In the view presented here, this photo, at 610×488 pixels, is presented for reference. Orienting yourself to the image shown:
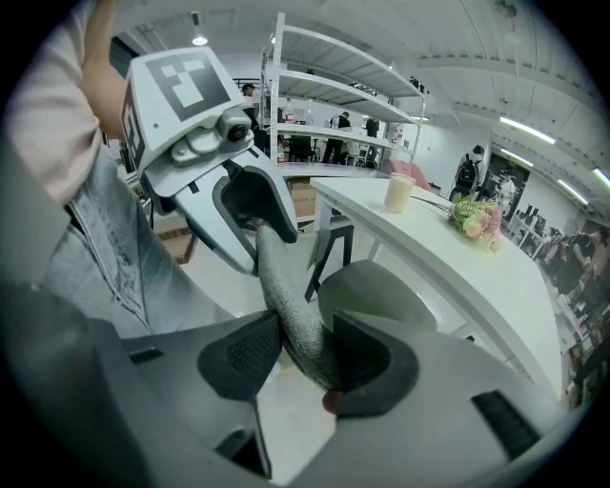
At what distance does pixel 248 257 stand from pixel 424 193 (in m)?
0.76

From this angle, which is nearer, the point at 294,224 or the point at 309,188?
the point at 294,224

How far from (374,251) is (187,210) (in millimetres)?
1054

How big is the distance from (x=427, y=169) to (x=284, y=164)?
539.6 cm

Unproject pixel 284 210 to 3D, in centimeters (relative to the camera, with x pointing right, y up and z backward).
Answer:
(-2.5, 3.2, -15.3)

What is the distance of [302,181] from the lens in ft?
4.27

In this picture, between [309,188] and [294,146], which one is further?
[294,146]

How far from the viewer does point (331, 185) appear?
0.43 m

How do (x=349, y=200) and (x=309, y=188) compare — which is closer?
(x=349, y=200)

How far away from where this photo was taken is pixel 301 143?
2973mm

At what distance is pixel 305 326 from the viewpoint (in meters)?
0.09

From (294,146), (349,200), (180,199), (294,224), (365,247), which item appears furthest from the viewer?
(294,146)

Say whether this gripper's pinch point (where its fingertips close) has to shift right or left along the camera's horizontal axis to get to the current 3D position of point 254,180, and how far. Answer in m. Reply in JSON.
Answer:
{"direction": "left", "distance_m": 0.050}

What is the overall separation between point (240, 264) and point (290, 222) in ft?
0.23

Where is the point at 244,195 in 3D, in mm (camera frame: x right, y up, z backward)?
(-79, 55, -167)

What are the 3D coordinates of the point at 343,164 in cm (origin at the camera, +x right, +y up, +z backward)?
(104.3, 214.8, -375.5)

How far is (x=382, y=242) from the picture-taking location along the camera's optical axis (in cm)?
31.0

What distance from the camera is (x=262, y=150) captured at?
1.10 metres

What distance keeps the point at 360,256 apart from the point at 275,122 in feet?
4.50

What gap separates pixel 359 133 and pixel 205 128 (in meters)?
1.73

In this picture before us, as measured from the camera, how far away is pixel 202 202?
0.320ft

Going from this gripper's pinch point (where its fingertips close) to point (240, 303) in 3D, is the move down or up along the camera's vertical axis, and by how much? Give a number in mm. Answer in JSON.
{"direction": "down", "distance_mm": 385}

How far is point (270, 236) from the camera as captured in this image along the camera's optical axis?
0.15m

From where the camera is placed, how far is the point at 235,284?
3.256 feet

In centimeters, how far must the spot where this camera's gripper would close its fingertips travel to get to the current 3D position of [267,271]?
3.8

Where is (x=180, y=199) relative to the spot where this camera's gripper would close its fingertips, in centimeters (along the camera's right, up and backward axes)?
(-8.9, 8.3, 2.1)

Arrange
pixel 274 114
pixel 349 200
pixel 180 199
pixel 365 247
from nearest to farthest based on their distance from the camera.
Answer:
pixel 180 199, pixel 349 200, pixel 274 114, pixel 365 247
